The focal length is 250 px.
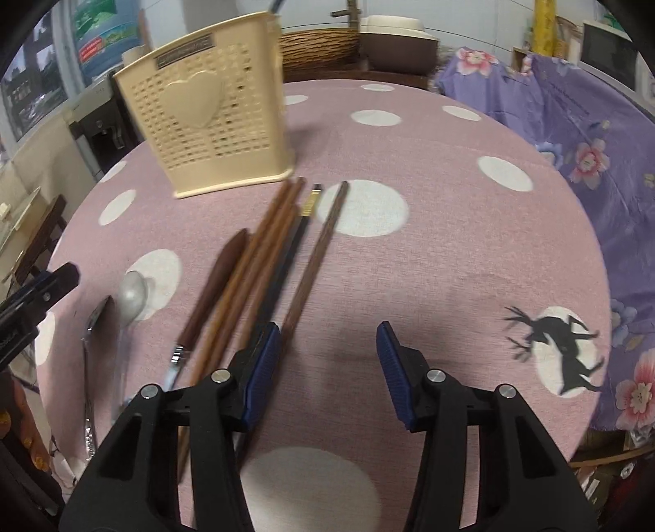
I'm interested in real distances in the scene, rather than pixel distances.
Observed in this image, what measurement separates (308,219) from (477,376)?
0.497ft

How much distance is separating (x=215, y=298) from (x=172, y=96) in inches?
6.51

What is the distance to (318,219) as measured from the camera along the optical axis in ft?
0.614

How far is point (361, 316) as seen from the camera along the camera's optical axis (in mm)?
138

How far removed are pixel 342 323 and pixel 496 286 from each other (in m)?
0.106

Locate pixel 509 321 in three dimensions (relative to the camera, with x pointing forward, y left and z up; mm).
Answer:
(125, -114, -36)

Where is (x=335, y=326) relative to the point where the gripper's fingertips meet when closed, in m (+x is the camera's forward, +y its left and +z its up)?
(0.007, -0.003, 0.002)

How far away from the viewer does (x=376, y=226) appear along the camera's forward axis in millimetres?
180

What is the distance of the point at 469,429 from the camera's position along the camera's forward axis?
3.65 inches

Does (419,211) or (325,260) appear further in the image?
(419,211)

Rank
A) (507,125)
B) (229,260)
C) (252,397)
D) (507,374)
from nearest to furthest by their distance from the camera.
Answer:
(252,397) → (507,374) → (229,260) → (507,125)

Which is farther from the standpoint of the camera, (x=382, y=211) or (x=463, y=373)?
(x=382, y=211)

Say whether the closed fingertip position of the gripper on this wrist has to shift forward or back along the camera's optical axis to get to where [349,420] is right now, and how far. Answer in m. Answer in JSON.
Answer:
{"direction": "back", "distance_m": 0.024}

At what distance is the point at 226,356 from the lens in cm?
12.8

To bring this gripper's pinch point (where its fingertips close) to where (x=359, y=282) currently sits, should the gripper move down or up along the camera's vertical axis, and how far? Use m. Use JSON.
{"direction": "up", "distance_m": 0.025}

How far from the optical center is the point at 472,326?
127 millimetres

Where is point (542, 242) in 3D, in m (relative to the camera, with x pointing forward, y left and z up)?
(0.158, -0.185, 0.018)

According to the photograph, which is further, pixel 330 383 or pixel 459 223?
pixel 459 223

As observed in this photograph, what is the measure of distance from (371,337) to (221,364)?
3.36 inches

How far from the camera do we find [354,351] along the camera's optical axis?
0.127 meters

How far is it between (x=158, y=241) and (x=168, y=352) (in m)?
0.112

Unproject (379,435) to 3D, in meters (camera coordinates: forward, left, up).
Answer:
(0.099, -0.025, -0.082)

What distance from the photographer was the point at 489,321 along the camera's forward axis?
12.7cm

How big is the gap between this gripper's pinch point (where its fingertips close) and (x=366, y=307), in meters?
0.027

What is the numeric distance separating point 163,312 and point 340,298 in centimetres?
12.4

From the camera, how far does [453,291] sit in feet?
0.467

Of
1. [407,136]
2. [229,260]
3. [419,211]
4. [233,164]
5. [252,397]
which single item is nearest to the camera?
[252,397]
